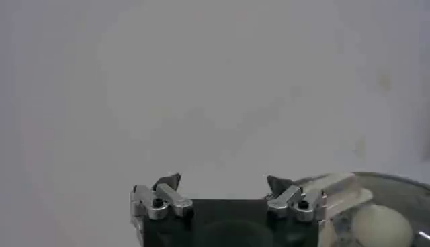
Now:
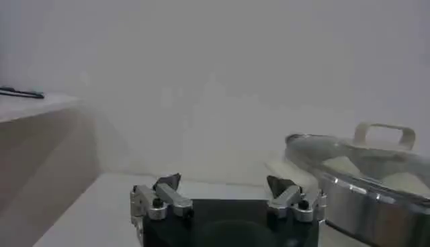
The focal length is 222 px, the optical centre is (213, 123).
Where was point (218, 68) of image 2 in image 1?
[157, 142]
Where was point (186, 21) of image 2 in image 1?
[103, 109]
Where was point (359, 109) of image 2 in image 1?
[314, 124]
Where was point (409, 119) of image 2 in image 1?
[362, 114]
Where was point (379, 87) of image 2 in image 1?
[324, 97]
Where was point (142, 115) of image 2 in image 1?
[93, 221]
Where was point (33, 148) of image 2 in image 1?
out of view
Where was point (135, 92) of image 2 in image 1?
[76, 201]
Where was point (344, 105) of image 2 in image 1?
[298, 126]
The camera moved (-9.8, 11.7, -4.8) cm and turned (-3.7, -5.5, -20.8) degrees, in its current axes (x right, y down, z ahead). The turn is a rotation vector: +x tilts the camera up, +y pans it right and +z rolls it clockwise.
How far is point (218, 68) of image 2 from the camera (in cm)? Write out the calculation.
Same point in image 1: (157, 142)
Lens distortion: small
Without the rotation = (157, 142) rotated by (3.7, 5.5, 20.8) degrees = (178, 111)
Shift in y = 111 − 68 = 43 px
Pixels from centre = 111 − 123 = -12 px
Depth = (focal length × move down − pixels from centre × move ahead) ÷ shift = (222 × 11.7 − (-12) × (-4.8)) ÷ 43 = (2597.4 − 57.6) ÷ 43 = 2539.8 ÷ 43 = 59.1 cm
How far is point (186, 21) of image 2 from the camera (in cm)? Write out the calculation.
Same point in image 1: (103, 109)
Lens distortion: small
Without the rotation = (103, 109) rotated by (3.7, 5.5, 20.8) degrees = (141, 62)
Shift in x = 141 − 186 = -45 px
Pixels from centre = 141 − 213 = -72 px
Depth = (focal length × move right − pixels from centre × move ahead) ÷ shift = (222 × (-9.8) − (-72) × (-4.8)) ÷ (-45) = (-2175.6 − 345.6) ÷ (-45) = -2521.2 ÷ (-45) = 56.0 cm
